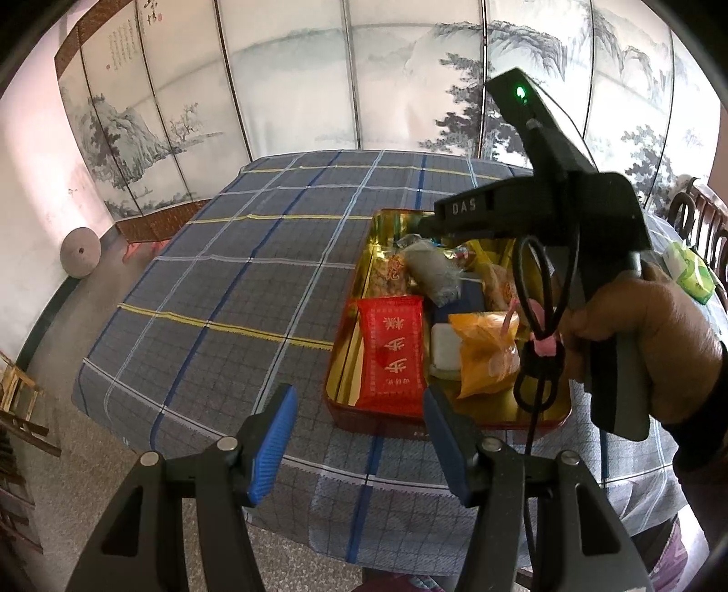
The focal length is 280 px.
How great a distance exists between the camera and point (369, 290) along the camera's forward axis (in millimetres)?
272

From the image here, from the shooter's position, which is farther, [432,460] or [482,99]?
[482,99]

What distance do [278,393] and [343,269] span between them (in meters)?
0.23

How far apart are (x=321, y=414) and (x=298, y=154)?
67.6cm

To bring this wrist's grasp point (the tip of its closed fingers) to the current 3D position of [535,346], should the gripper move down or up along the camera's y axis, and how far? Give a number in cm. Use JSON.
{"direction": "up", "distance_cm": 1.8}

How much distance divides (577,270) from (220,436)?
0.904 ft

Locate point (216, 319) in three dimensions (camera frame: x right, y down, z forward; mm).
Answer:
(-162, 6, 289)

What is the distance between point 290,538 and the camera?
0.15 metres

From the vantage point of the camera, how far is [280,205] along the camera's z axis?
44.8 centimetres

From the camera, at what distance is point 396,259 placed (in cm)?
28.9

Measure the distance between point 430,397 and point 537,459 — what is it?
48 millimetres

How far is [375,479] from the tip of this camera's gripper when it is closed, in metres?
0.10

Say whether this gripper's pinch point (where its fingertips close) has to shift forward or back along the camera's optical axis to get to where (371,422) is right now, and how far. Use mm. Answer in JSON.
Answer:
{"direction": "forward", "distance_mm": 46}

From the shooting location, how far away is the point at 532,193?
3.92 inches

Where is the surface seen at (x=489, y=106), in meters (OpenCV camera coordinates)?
(0.484, -0.769, 0.738)

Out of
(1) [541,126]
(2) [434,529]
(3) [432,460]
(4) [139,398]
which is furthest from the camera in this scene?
(4) [139,398]

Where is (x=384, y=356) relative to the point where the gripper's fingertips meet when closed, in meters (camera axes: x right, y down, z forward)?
(0.021, -0.001, 0.092)

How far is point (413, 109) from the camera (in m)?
0.84

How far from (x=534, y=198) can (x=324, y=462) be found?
21.2 cm

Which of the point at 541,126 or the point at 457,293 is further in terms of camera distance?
the point at 457,293

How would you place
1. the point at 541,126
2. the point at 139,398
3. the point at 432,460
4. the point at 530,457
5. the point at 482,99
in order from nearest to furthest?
the point at 530,457 → the point at 541,126 → the point at 432,460 → the point at 139,398 → the point at 482,99

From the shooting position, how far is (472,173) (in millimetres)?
496

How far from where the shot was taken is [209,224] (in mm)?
440

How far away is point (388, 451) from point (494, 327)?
12.1 cm

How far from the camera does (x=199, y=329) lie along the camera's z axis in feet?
0.92

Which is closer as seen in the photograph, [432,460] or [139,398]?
[432,460]

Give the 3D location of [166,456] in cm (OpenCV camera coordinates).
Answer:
(-17.7, 13.1, 18.7)
